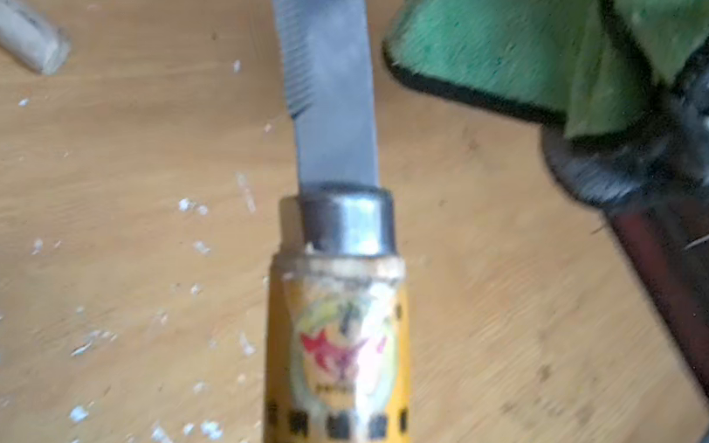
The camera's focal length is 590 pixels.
- the spot at 131,336 range from camera: 27 centimeters
- the small sickle located at 337,404 range from camera: 7 centimeters
- the spot at 18,153 range from camera: 28 centimeters
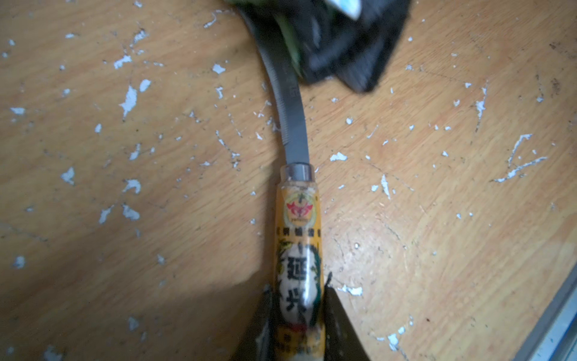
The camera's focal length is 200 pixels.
- the small sickle located at 297,244 range from camera: 8 centimeters
- the spot at 440,283 range from camera: 12 centimeters
- the spot at 521,41 range from camera: 16 centimeters
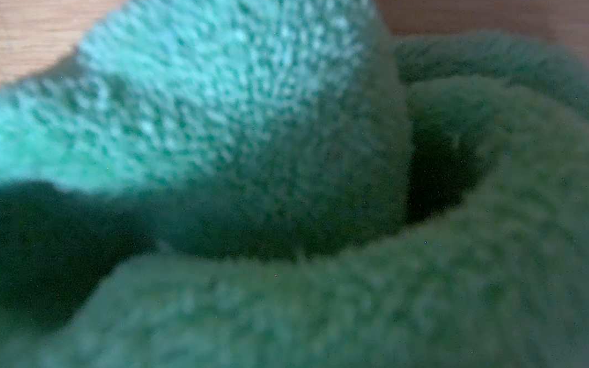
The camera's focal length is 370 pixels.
- the spot at 81,20 range from camera: 10 centimeters
- the spot at 443,8 range from camera: 8 centimeters
- the spot at 588,4 range from camera: 7 centimeters
